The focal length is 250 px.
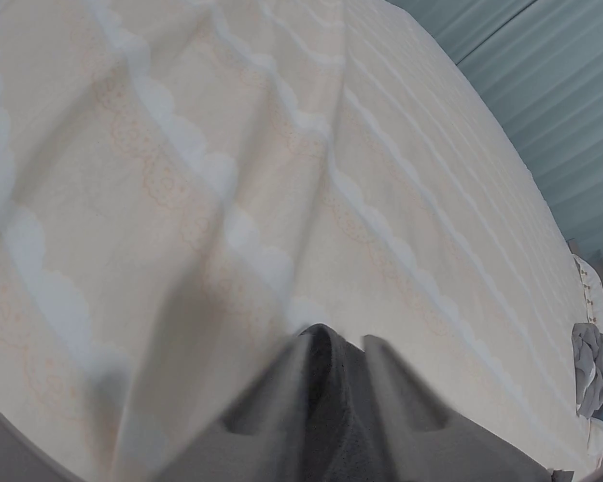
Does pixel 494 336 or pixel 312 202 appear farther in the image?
pixel 494 336

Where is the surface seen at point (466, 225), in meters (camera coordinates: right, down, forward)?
(0.165, -0.013, 0.218)

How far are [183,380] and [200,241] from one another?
5.2 cm

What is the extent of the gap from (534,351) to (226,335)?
0.360m

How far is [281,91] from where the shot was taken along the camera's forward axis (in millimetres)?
146

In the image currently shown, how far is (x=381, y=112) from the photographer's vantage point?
0.682 feet

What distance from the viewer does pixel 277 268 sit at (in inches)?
4.29

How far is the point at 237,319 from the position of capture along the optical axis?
3.76 inches

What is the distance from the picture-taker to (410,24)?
58.7 cm

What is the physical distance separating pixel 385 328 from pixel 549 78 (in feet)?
4.759

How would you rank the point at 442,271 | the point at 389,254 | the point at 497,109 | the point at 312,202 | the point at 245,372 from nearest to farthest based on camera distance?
the point at 245,372 → the point at 312,202 → the point at 389,254 → the point at 442,271 → the point at 497,109

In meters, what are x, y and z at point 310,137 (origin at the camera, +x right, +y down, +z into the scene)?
(0.004, -0.062, 0.143)

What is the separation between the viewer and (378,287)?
13.7 cm

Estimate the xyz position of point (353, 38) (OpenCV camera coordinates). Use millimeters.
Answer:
(58, -253, 249)

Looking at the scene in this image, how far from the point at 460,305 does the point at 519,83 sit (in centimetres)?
135.6

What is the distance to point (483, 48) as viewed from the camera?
79.0cm

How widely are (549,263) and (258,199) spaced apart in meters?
0.655

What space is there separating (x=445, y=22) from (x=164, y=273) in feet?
4.905

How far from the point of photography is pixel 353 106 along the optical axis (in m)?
0.186

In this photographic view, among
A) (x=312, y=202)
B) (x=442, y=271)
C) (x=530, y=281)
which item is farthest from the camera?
(x=530, y=281)

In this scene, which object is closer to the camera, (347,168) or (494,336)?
(347,168)

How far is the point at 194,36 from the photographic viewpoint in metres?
0.127
